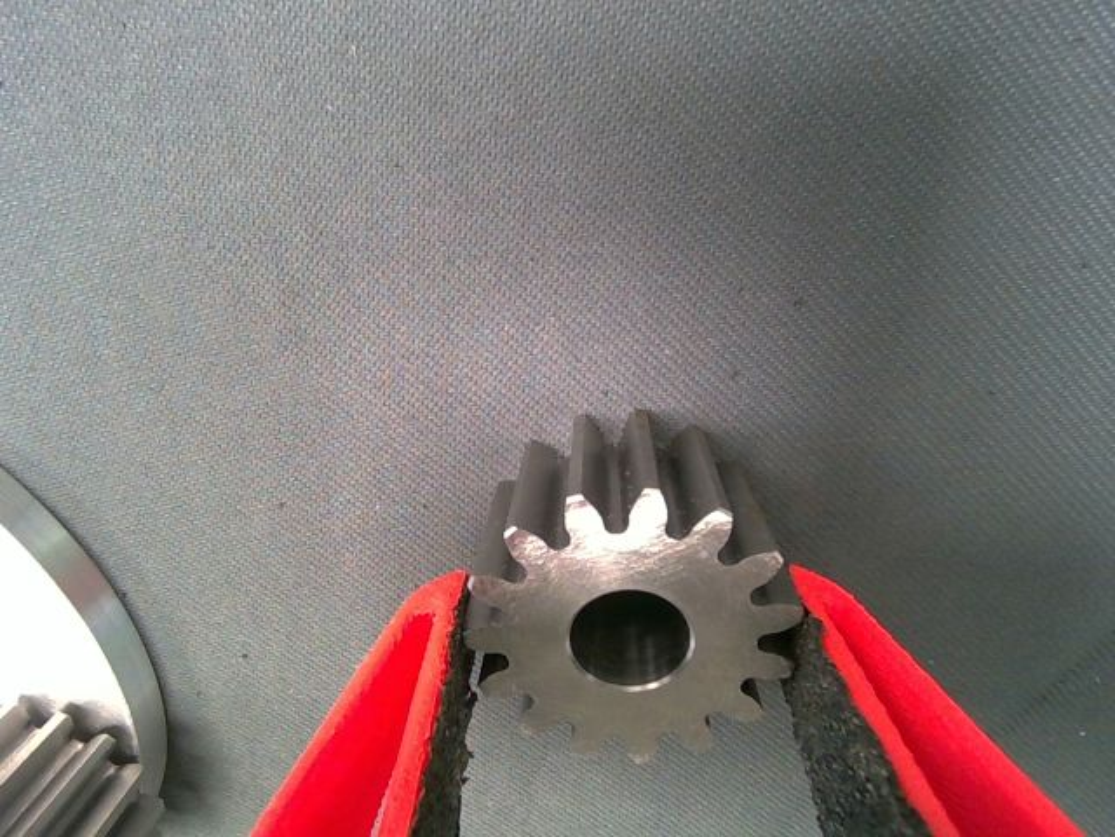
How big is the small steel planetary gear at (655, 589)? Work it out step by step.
Actual size ≈ 4.0 cm
Edge pixels: (478, 555), (799, 618)
Apparent size = √((799 − 478)² + (618 − 555)²) = 327 px
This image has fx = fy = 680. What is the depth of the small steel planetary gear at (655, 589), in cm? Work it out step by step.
Depth = focal length × actual size / apparent size = 680 × 4.0 / 327 = 8.3 cm
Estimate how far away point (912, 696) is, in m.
0.069
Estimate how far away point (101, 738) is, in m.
0.118
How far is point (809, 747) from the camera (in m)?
0.081
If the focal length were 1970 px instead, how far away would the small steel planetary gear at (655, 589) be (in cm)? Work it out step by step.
Depth = focal length × actual size / apparent size = 1970 × 4.0 / 327 = 24.1 cm
